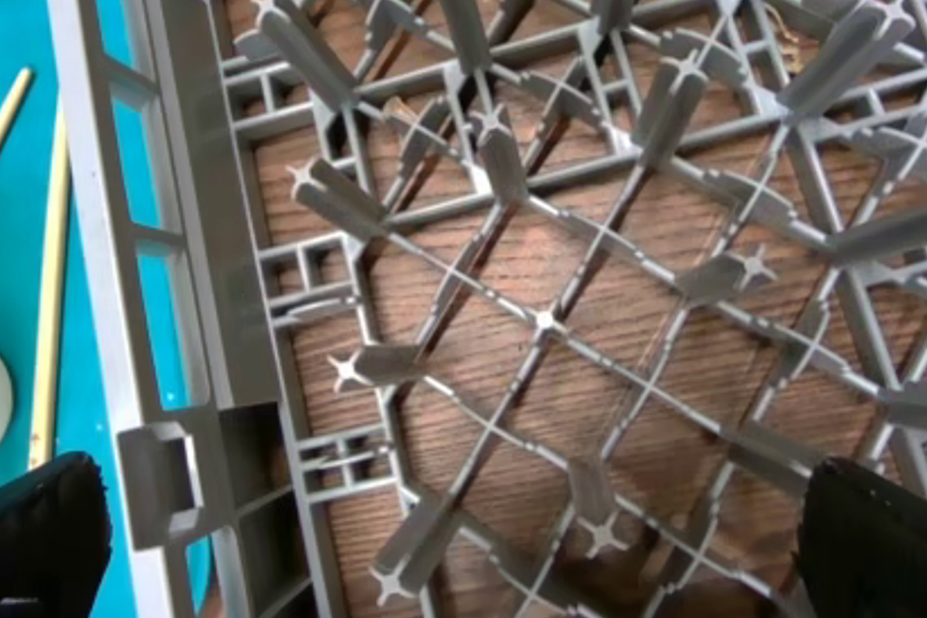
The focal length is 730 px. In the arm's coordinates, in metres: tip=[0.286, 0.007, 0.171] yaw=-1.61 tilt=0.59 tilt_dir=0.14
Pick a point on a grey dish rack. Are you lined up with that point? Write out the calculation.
Grey dish rack: at (639, 163)
Where the gripper would land: (508, 399)
Gap right in the picture ≈ 0.048 m
Gap up in the picture ≈ 0.084 m
Picture right, in the arm's axes = (cos(yaw), sin(yaw)) = (cos(-1.61), sin(-1.61)) = (-0.039, -0.999)
Picture up, in the arm's axes = (-sin(yaw), cos(yaw)) = (0.999, -0.039)
Move = gap right × picture right + gap up × picture up = 0.048 × (-0.039, -0.999) + 0.084 × (0.999, -0.039) = (0.082, -0.051) m
Target = tip + move = (0.286, 0.007) + (0.082, -0.051) = (0.368, -0.044) m
Distance to move = √(0.082² + (-0.051)²) = 0.097 m
Lined up (within 0.02 m)? 0.097 ≥ 0.02, so no
